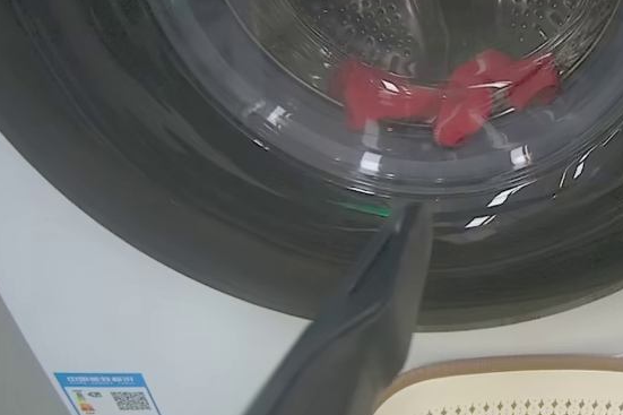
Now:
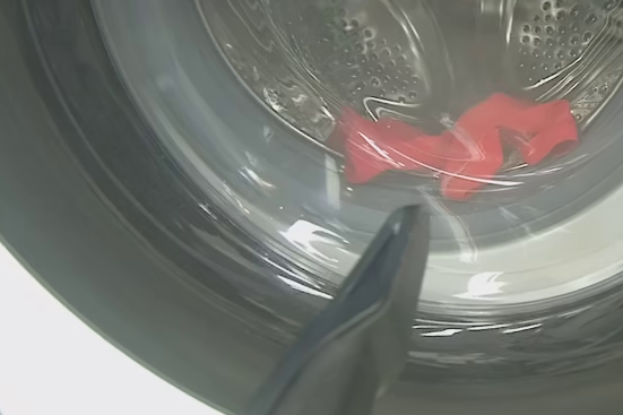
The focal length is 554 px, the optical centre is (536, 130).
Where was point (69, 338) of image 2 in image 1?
[91, 273]
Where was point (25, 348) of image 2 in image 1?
[49, 282]
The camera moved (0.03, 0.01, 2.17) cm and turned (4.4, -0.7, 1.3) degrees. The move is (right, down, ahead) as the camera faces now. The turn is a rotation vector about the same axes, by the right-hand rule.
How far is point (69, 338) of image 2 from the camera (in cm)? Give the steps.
Match in image 1: (91, 273)
Lens distortion: too large to triangulate
Estimated depth ≈ 33.2 cm
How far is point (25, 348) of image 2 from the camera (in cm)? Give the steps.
Match in image 1: (49, 282)
Lens distortion: too large to triangulate
Estimated depth ≈ 33.1 cm
